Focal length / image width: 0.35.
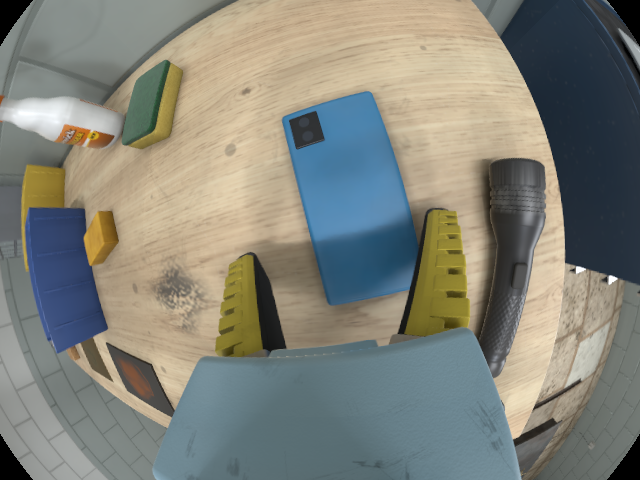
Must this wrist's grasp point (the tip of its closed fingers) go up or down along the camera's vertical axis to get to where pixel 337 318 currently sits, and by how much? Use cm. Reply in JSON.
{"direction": "down", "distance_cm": 5.4}

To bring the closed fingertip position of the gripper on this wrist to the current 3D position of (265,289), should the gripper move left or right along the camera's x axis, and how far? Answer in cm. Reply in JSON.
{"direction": "left", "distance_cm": 4.3}

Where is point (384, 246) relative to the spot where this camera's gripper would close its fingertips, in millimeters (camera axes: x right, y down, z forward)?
(30, -2, 8)

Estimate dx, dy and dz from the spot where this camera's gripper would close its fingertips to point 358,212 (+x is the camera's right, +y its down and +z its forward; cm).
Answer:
(1.3, -2.5, 0.9)

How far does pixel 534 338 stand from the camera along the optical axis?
13.1 cm

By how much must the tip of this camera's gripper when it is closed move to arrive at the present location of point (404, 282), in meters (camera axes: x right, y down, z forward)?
(0.045, 0.023, 0.007)

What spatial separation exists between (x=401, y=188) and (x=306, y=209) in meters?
0.067

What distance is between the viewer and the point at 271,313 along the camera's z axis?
0.346 ft

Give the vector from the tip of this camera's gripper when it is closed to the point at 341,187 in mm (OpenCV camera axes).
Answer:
(1, -42, 10)

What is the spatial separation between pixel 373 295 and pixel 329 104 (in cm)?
14.2

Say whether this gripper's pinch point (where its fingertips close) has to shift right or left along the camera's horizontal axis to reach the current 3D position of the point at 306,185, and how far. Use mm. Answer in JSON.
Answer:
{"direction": "left", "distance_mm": 23}

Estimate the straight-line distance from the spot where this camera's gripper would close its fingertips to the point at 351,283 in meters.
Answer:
0.029

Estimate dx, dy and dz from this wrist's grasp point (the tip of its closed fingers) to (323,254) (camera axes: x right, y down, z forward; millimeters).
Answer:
(-11, 3, 17)

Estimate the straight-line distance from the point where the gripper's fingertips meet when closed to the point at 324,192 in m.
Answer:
0.042

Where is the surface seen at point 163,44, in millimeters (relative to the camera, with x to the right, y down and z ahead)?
(-237, -296, 188)

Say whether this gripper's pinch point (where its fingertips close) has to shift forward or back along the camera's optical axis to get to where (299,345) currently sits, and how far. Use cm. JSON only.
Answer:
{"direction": "forward", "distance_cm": 3.7}

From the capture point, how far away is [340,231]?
6.00 inches

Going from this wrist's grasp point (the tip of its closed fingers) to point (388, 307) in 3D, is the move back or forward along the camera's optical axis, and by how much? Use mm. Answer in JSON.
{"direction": "forward", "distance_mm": 19}

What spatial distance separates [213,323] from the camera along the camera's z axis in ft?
0.638
